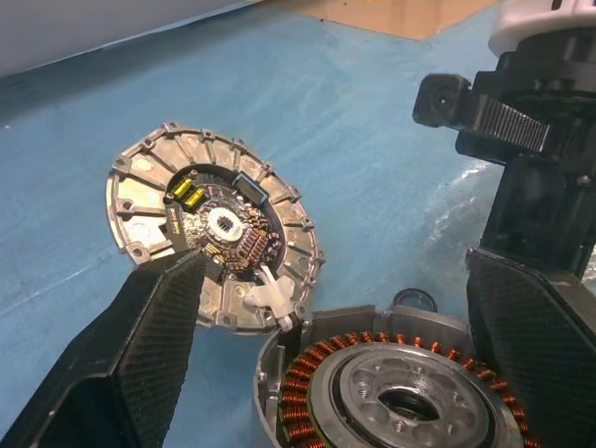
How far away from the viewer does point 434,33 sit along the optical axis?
0.461 meters

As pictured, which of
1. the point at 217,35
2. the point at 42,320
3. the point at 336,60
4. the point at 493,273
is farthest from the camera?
the point at 217,35

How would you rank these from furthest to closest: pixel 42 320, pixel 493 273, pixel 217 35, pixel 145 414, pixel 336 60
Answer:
pixel 217 35 > pixel 336 60 > pixel 42 320 > pixel 493 273 > pixel 145 414

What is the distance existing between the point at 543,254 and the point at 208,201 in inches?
4.77

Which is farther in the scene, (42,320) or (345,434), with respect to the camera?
(42,320)

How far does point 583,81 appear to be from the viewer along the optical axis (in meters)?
0.106

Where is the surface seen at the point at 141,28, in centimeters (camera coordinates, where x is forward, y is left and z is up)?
(55.0, 22.5, 28.1)

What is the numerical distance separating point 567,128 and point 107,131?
0.350 meters

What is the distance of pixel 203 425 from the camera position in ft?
0.507

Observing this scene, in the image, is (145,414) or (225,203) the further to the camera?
(225,203)

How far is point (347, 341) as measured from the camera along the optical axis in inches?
5.38

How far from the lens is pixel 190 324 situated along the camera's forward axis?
9.0 cm

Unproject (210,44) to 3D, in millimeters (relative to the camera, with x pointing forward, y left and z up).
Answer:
(496, 112, 232)

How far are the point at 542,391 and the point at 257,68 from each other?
0.413m

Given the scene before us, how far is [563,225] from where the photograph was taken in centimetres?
12.2

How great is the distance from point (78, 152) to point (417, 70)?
1.076 ft

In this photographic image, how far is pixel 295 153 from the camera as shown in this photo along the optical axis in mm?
293

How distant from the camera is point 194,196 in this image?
0.149m

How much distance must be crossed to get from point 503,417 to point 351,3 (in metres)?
0.612

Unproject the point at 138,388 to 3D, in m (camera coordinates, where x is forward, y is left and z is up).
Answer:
(0.063, 0.026, -0.027)

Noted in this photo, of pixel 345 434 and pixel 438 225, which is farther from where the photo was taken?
pixel 438 225

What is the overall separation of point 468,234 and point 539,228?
0.099 meters

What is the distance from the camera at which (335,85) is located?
1.224 feet
